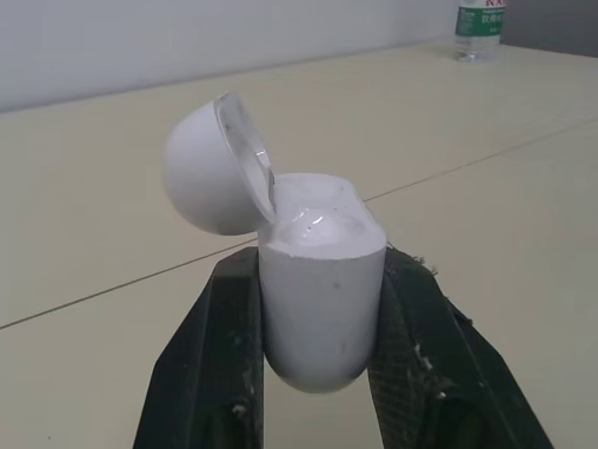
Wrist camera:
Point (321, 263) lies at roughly 7 cm from the camera.
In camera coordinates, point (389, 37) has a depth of 80 cm.
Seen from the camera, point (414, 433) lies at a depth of 6 cm.
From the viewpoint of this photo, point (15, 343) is 21 cm away.
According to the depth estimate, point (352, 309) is 7 cm from the camera.
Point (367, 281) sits 7 cm from the camera.
